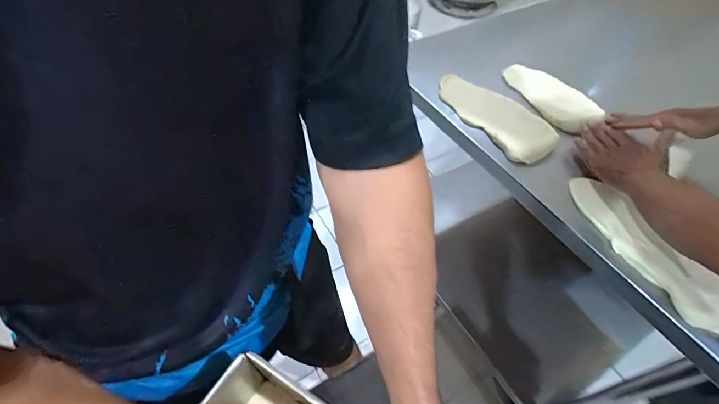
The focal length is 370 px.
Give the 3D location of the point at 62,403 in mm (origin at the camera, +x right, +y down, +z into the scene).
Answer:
(-204, 138, 251)

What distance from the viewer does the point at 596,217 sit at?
60.3cm

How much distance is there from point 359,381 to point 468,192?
0.487 meters

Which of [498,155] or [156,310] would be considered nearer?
[156,310]

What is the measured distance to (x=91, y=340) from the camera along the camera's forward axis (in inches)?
11.82

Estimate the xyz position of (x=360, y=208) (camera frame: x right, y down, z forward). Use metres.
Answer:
(0.001, 0.005, 0.283)

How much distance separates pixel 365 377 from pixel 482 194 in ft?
1.517

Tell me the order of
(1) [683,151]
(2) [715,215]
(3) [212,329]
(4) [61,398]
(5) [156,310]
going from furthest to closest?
(1) [683,151], (2) [715,215], (3) [212,329], (5) [156,310], (4) [61,398]

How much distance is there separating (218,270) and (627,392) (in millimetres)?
796

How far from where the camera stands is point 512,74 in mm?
824

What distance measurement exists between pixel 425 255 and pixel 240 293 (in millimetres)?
186

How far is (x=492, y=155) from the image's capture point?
702 mm

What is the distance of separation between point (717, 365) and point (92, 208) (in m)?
0.725

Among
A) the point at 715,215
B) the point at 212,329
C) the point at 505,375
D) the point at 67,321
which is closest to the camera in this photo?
the point at 67,321

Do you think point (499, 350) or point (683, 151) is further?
point (499, 350)

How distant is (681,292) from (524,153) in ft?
1.007

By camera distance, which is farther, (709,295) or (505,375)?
(505,375)

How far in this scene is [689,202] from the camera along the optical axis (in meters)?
0.454

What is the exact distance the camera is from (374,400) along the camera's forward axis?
462 millimetres

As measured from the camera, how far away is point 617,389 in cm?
71.4

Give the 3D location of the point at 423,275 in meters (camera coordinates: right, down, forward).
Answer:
(0.050, 0.057, 0.286)

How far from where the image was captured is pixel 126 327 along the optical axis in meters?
0.315

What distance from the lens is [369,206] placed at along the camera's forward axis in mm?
279
